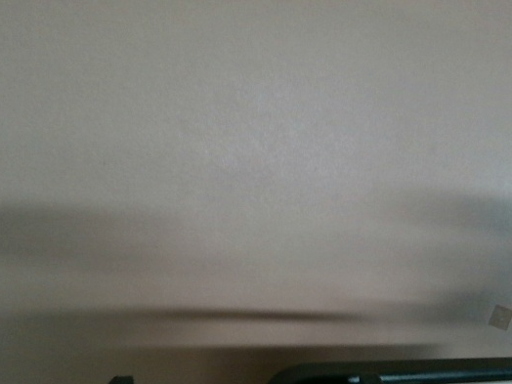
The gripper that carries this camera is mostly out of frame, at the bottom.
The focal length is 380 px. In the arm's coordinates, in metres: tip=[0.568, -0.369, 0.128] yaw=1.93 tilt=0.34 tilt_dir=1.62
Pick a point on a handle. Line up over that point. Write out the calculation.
Handle: pixel (299, 380)
Going straight down, the gripper lands at: (203, 290)
Gap right in the image ≈ 0.027 m
Gap up in the image ≈ -0.010 m
Image right, in the arm's axes = (cos(yaw), sin(yaw)) = (cos(1.93), sin(1.93)) = (-0.352, 0.936)
Image up, in the arm's axes = (-sin(yaw), cos(yaw)) = (-0.936, -0.352)
Move = gap right × image right + gap up × image up = 0.027 × (-0.352, 0.936) + (-0.010) × (-0.936, -0.352) = (0.000, 0.029) m
Goal = tip + move = (0.568, -0.369) + (0.000, 0.029) = (0.568, -0.340) m
Distance to move = √(0.000² + 0.029²) = 0.029 m
Lined up to begin with (within 0.02 m)? 0.029 ≥ 0.02, so no
